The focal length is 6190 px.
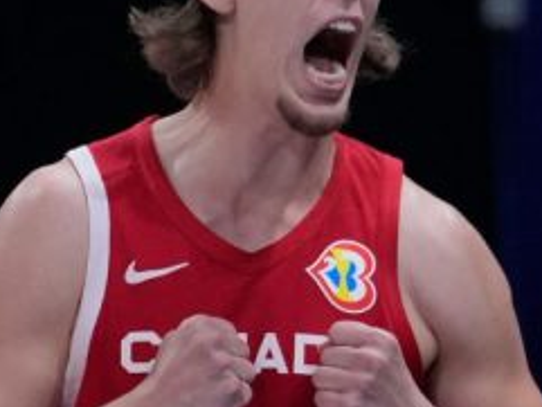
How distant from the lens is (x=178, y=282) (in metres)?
7.73

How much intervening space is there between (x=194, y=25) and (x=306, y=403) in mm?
686

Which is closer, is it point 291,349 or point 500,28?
point 291,349

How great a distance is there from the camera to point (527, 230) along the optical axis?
20.0 meters

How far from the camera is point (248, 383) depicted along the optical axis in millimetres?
7459

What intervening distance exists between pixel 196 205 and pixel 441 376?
423 millimetres

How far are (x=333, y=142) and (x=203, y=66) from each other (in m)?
0.21

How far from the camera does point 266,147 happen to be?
7897mm

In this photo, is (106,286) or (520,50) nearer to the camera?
(106,286)

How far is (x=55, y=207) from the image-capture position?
7.78 meters

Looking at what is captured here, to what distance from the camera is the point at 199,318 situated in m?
7.34

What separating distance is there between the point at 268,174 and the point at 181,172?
0.11m

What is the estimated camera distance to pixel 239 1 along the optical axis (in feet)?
25.9

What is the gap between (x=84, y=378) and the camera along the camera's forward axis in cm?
771

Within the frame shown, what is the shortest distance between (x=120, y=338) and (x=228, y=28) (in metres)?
0.53

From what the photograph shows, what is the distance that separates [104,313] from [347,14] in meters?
0.48

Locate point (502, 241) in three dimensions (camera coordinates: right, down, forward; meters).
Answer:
(0.74, 0.12, 19.70)

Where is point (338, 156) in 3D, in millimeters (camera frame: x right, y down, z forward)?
(89, -62, 8118)

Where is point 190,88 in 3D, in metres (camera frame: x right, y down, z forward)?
(-0.11, -0.15, 8.27)

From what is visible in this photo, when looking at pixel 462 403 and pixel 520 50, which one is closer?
pixel 462 403

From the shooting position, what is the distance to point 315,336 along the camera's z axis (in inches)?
302
